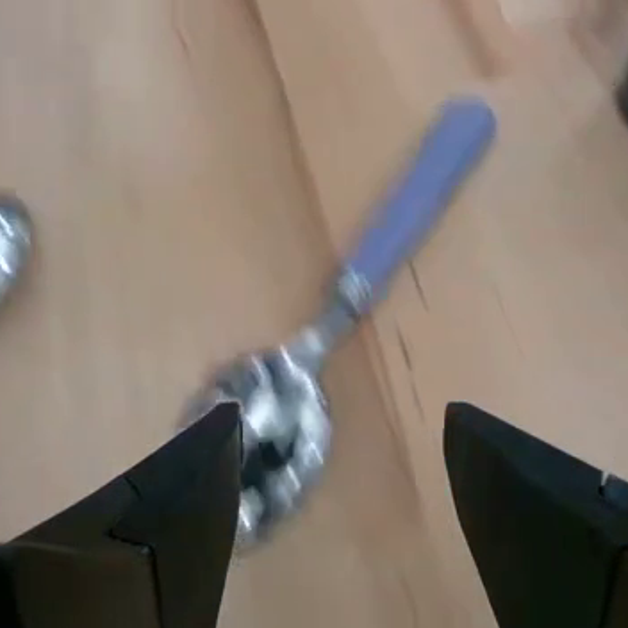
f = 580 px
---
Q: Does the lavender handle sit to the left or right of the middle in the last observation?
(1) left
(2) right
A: 2
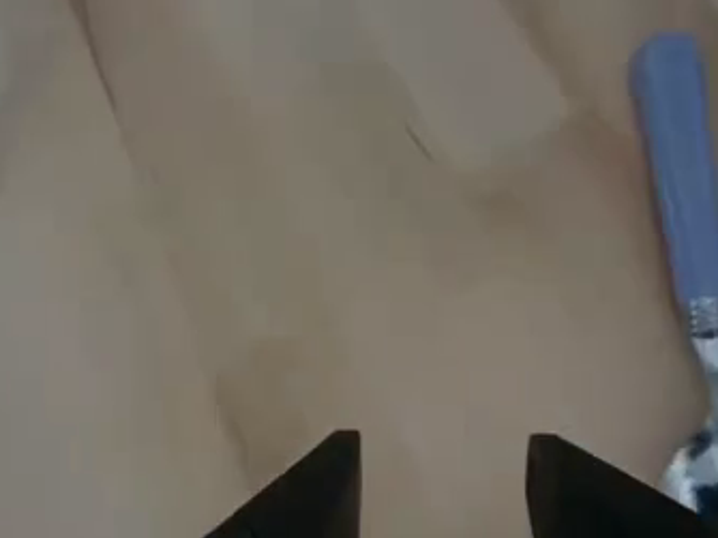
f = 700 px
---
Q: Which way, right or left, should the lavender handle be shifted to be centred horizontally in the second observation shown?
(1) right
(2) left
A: 2
